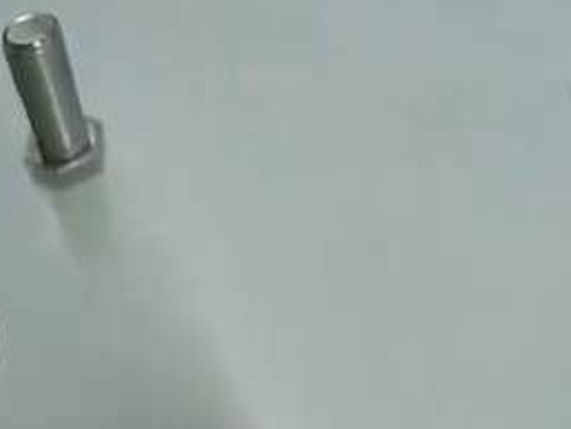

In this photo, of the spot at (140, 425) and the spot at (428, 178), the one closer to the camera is the spot at (140, 425).
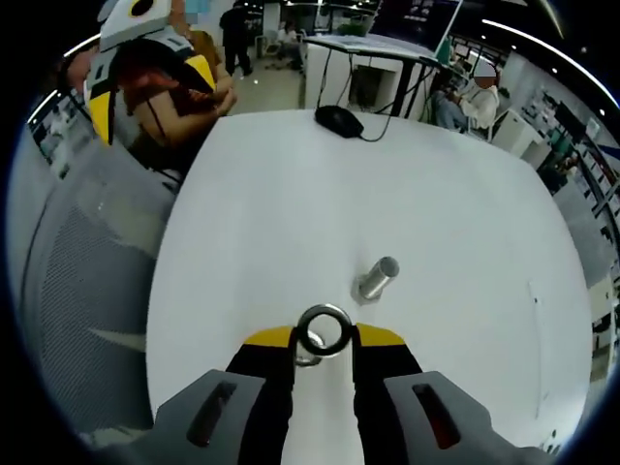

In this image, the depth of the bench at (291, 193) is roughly 27.0 cm.
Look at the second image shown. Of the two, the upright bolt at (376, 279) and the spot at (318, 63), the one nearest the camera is the upright bolt at (376, 279).
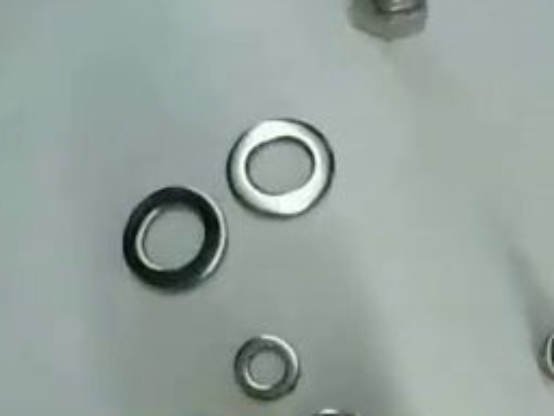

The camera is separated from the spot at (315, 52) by 17.3 cm.
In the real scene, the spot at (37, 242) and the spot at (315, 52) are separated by 12.9 cm, point to point.
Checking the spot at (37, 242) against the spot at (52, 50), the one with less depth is the spot at (37, 242).
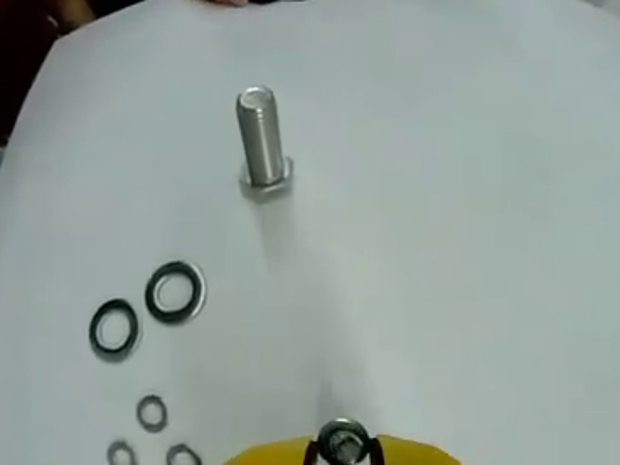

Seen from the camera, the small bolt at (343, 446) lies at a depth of 11.0 cm.
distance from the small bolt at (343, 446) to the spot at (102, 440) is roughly 13.3 cm
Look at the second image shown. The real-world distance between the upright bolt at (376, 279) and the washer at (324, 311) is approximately 5.2 cm.
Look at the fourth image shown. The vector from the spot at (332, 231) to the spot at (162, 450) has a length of 14.9 cm.
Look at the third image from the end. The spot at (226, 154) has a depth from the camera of 31.2 cm.
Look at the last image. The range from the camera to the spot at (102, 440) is 14.4 cm.
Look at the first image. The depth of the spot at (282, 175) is 18.9 cm.
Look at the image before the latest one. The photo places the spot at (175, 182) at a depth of 15.7 cm.
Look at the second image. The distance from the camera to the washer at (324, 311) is 12.5 cm.
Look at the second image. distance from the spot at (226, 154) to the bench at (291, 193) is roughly 15.5 cm
